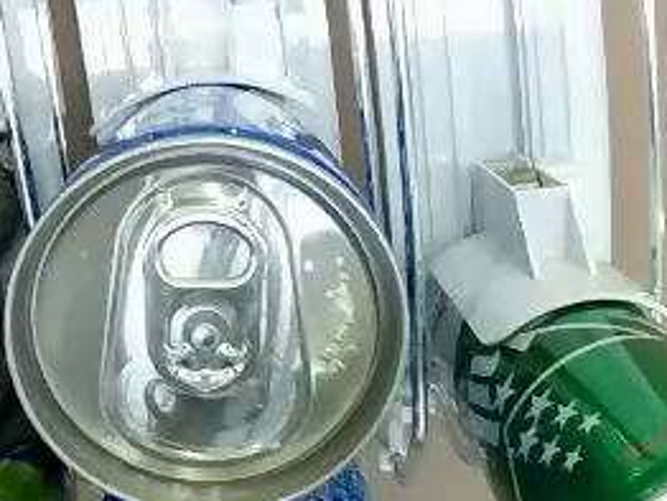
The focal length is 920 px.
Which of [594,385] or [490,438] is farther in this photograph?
[490,438]

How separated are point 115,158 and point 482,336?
11.3cm

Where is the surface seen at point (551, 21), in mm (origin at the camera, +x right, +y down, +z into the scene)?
(60, -62, 242)

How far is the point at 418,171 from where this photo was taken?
0.812ft

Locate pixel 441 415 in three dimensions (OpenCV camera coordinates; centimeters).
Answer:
(3.3, 4.9, 27.2)

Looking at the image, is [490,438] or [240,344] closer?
[240,344]

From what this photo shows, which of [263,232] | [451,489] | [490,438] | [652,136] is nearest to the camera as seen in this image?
[263,232]

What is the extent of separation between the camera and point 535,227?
21.6 centimetres

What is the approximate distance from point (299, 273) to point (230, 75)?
12.9 cm

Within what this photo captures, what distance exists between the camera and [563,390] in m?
0.166

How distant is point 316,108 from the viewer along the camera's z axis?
0.784ft

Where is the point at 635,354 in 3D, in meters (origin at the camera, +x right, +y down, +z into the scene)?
(0.058, 0.019, 0.170)

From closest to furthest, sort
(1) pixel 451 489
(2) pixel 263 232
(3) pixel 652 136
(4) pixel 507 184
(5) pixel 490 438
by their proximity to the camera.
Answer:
(2) pixel 263 232
(5) pixel 490 438
(4) pixel 507 184
(3) pixel 652 136
(1) pixel 451 489

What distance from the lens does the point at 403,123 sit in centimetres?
24.5

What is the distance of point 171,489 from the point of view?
0.386 feet

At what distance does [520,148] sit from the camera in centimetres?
25.0

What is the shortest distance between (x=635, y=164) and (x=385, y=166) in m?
0.077

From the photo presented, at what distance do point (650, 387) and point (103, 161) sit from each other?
10.4 centimetres

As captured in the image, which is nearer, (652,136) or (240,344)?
(240,344)

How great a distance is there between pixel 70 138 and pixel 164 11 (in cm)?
4.2

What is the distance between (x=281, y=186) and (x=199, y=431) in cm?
3.3

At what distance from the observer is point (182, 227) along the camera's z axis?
0.362 ft

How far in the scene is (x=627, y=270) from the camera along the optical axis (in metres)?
0.272
